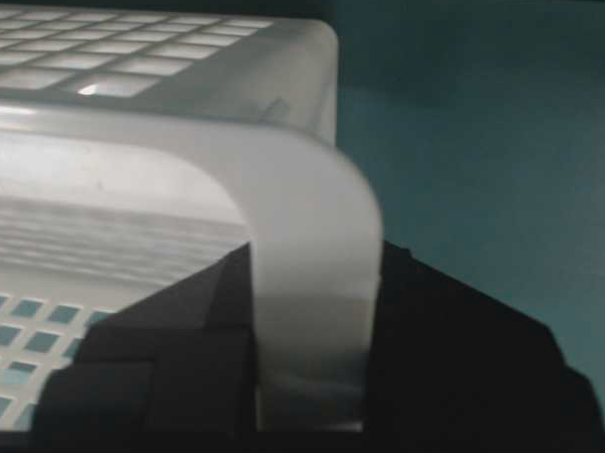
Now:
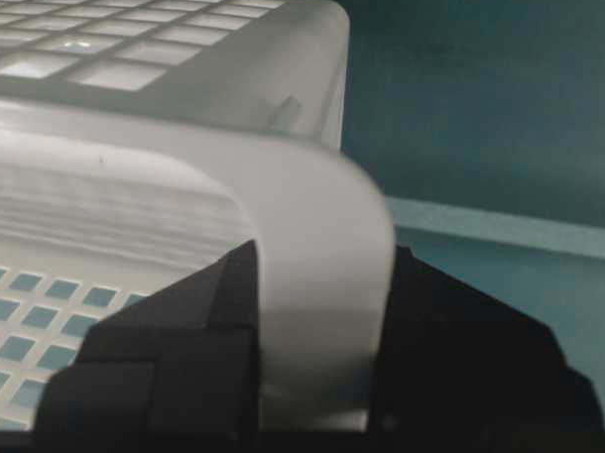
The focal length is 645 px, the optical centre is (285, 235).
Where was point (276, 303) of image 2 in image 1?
moved
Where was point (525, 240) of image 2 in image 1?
out of view
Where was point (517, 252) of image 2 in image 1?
out of view
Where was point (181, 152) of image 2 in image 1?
moved
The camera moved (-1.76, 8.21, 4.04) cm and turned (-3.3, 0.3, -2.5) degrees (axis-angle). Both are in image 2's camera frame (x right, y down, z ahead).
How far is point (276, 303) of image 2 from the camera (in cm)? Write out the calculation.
Match in image 1: it moved, so can't triangulate
Depth ~ 9.8 cm
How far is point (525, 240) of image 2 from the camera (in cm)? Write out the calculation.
Match in image 1: out of view, so can't triangulate
Depth ~ 23.1 cm
